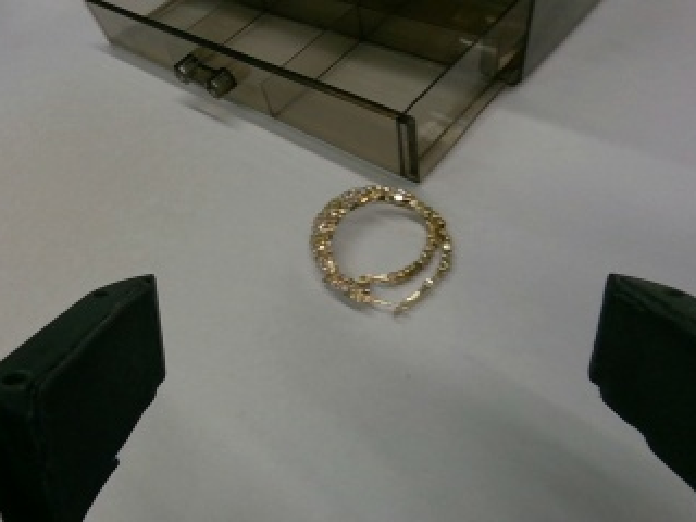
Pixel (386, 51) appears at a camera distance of 0.23m.
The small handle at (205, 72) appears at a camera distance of 0.22m.
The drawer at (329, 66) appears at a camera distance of 0.23m.
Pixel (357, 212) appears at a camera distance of 0.17m.
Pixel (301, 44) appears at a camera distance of 0.25m.
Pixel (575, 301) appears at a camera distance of 0.14m.
